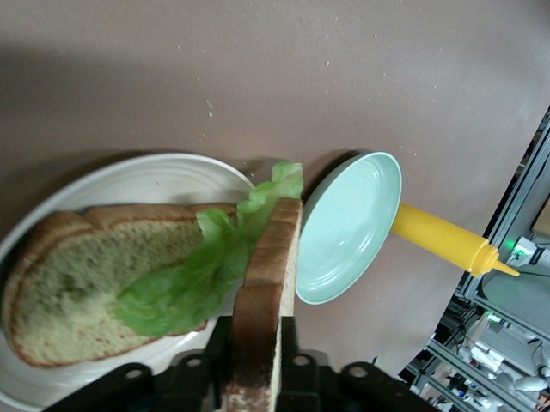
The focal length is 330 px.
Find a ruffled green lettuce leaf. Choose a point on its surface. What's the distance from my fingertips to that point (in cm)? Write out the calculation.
Where the fingertips would meet: at (257, 335), depth ≈ 16.4 cm
Ruffled green lettuce leaf: at (192, 274), depth ≈ 23.3 cm
Forward = object depth − fingertip depth = 23.3 − 16.4 = 6.9 cm
Right of the fingertips ≈ -4.9 cm
Down from the fingertips ≈ -1.7 cm
Total distance = √(forward² + right² + down²) = √(6.9² + (-4.9)² + (-1.7)²) = 8.6 cm
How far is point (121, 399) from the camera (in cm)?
9.9
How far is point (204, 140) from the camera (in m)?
0.240
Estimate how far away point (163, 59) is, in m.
0.197
